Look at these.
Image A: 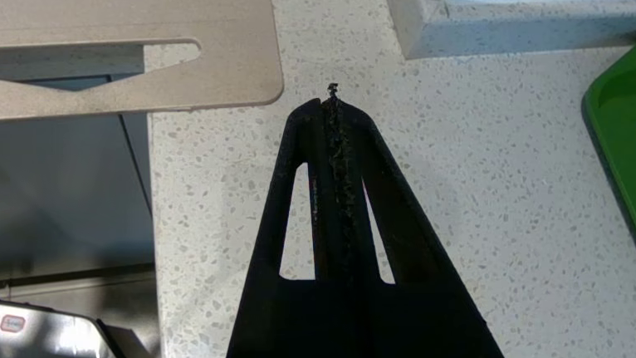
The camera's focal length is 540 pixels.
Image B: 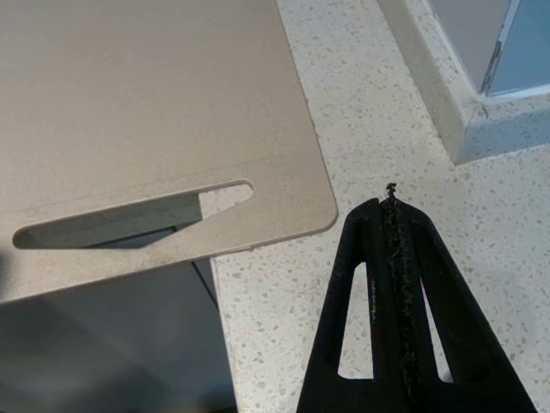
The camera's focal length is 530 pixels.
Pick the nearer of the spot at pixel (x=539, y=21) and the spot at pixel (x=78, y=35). spot at pixel (x=539, y=21)
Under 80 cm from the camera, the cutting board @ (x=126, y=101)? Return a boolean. True
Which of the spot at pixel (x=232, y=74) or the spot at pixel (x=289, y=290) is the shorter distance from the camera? spot at pixel (x=289, y=290)
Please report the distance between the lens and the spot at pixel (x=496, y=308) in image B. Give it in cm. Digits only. 30.8
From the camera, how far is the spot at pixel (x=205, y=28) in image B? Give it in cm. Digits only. 41.2
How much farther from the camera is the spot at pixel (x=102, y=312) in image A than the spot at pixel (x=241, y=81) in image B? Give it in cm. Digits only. 78.3
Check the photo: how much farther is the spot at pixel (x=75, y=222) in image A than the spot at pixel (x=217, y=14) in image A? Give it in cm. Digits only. 37.5
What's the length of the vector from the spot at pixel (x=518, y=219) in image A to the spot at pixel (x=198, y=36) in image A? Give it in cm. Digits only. 23.2
